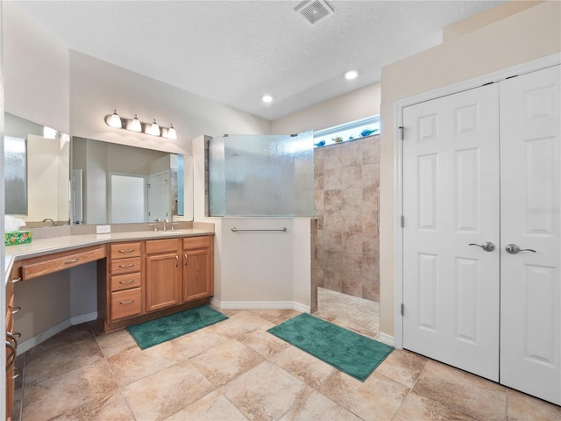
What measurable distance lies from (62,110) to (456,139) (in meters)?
3.60

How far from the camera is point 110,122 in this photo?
2898mm

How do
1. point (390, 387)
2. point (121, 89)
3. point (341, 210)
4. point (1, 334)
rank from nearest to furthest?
point (1, 334)
point (390, 387)
point (121, 89)
point (341, 210)

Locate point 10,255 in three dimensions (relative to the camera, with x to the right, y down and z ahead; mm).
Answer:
(-1654, 276, 1553)

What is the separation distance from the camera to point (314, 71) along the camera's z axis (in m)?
3.01

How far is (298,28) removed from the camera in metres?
2.30

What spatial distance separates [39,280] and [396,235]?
320 cm

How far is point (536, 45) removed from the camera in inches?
64.9

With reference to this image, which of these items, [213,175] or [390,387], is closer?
[390,387]

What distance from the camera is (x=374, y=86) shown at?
3.25 metres

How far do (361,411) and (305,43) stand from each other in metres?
3.02

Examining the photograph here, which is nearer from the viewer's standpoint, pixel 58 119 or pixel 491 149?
pixel 491 149

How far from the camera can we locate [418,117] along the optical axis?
6.84ft

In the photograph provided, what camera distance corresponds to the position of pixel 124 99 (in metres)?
3.01

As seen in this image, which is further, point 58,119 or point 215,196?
point 215,196

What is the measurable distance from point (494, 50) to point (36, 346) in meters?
4.30

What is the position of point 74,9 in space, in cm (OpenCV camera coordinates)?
(-172, -169, 213)

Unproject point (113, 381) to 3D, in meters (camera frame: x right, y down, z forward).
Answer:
(-1.17, 1.19, 1.77)

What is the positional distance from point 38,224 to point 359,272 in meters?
3.62

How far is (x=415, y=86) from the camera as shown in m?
2.10

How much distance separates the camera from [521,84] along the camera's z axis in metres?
1.69

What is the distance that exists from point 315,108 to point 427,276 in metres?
2.94

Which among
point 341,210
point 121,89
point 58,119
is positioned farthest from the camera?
point 341,210
